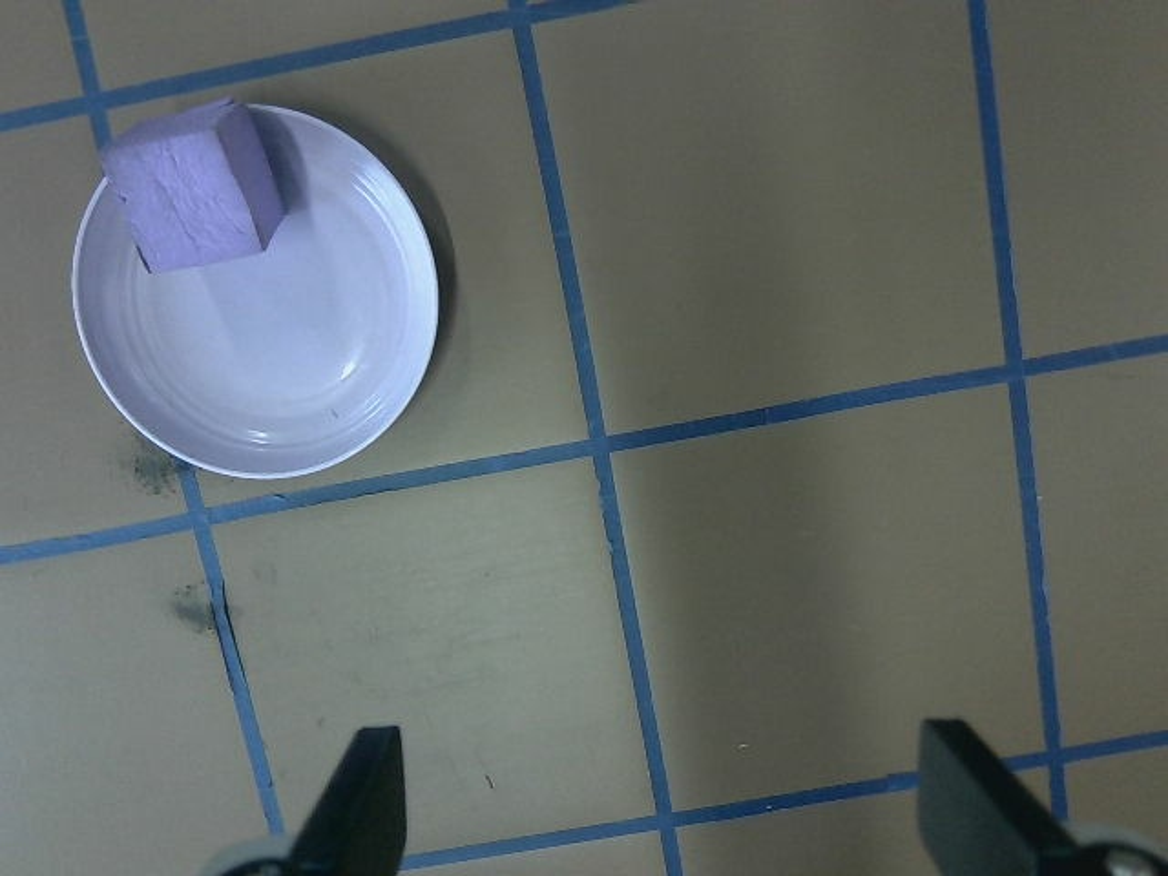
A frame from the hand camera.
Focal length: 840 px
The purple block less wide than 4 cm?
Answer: No
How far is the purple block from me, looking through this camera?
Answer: 40.1 cm
